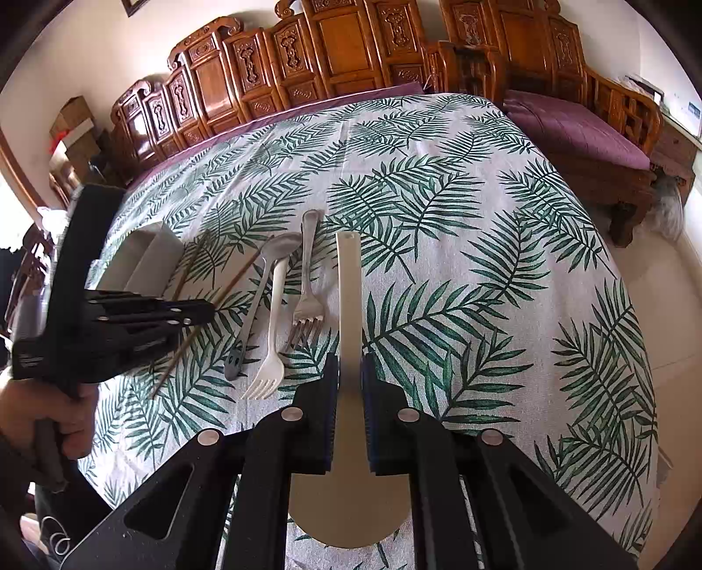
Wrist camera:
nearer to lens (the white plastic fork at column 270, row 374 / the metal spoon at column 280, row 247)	the white plastic fork
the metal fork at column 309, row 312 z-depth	21.7 cm
